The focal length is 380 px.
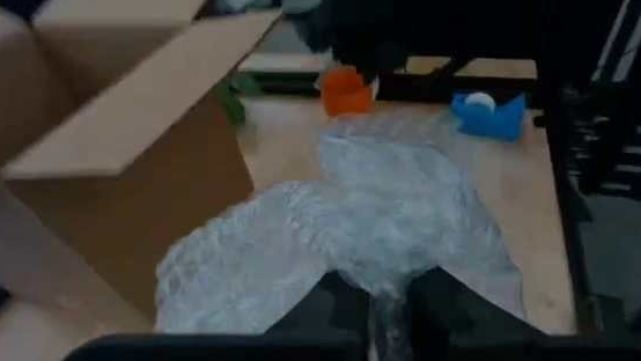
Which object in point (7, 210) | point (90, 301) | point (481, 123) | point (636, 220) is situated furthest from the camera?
point (636, 220)

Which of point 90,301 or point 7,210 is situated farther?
point 90,301

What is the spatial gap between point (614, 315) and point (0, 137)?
72.5cm

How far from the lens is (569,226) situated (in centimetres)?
47.9

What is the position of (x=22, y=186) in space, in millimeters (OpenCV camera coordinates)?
(-207, 5, 269)

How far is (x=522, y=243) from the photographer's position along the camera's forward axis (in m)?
0.47

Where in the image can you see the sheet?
(350, 219)

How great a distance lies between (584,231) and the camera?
0.48 m

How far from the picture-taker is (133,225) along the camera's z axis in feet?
1.23

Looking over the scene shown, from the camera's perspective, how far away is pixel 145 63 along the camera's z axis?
0.36 metres

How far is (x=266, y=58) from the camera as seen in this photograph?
915mm

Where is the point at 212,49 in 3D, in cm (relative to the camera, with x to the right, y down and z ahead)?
(-10.3, -12.5, 36.5)

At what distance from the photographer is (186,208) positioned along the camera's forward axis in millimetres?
449

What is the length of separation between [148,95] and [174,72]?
0.134 feet

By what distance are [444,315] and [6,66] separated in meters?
0.61

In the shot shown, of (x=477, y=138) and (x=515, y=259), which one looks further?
(x=477, y=138)

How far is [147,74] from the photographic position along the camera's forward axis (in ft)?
1.13

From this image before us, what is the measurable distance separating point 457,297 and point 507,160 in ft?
1.92
